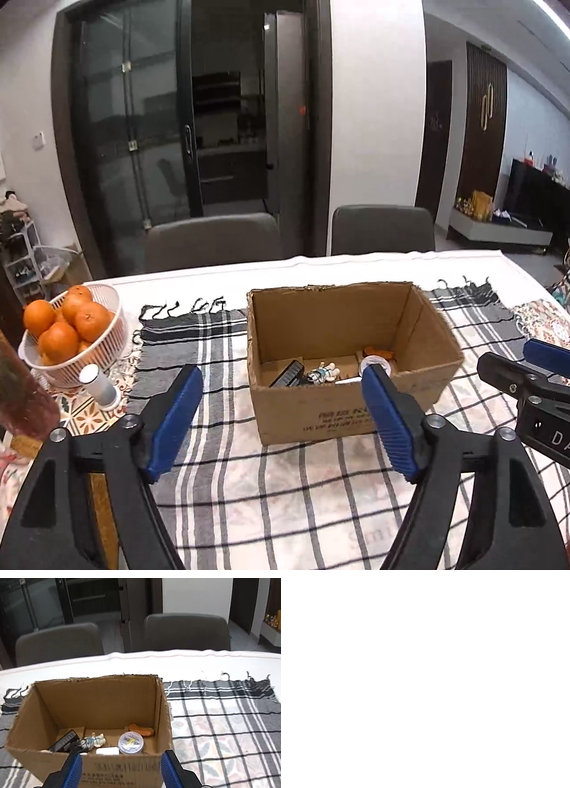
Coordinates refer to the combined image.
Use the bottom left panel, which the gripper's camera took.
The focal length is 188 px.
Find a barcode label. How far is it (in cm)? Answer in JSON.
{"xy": [130, 742], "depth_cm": 36.0}
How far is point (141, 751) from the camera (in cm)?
36.3
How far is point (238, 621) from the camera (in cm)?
256.6
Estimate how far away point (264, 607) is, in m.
1.778
